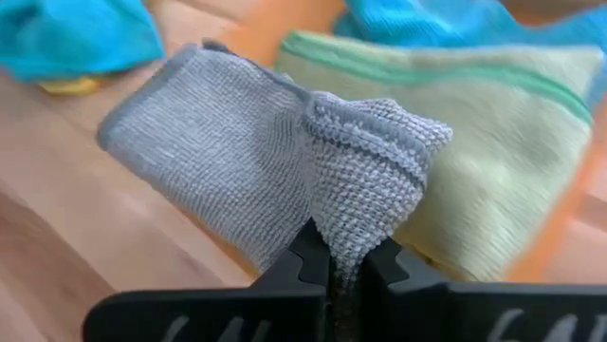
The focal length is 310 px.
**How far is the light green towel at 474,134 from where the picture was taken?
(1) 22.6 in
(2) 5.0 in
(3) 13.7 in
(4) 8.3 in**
(2)

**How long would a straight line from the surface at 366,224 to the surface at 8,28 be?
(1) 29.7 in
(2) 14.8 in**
(2)

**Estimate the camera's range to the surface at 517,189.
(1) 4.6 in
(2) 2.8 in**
(1)

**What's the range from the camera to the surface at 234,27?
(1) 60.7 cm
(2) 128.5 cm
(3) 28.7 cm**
(3)

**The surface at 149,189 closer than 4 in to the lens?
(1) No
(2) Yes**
(1)

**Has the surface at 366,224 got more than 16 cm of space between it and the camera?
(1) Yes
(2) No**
(2)

